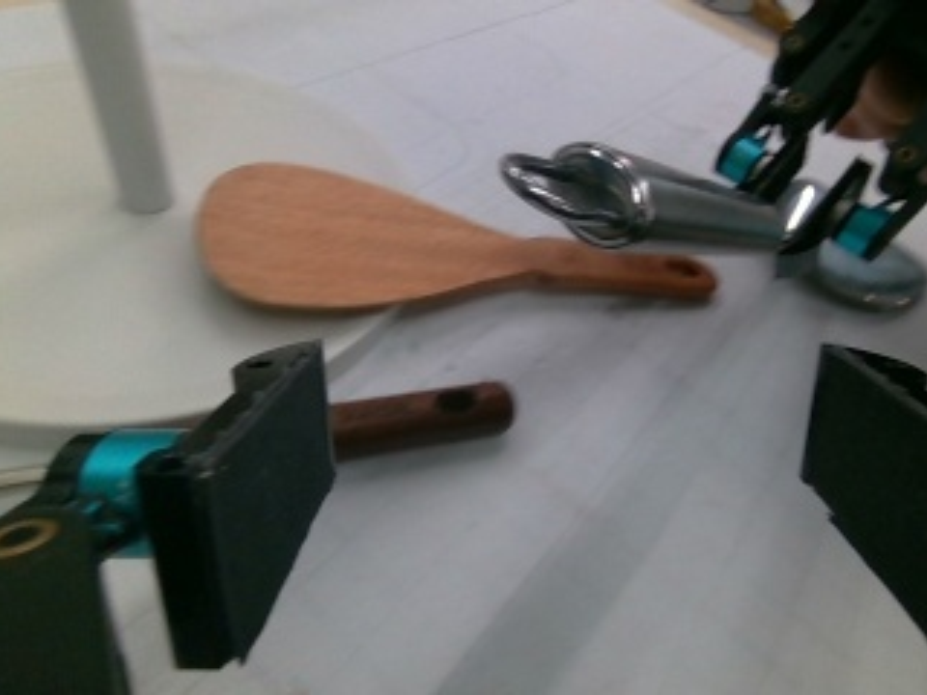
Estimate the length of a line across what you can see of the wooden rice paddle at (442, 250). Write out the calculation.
Real size ≈ 22.1 cm
Edges: (195, 228), (714, 275)
Size in the image = √((714 - 195)² + (275 - 228)²) = 521 px
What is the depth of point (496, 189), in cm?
31.7
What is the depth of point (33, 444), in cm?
17.9
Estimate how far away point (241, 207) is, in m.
0.230
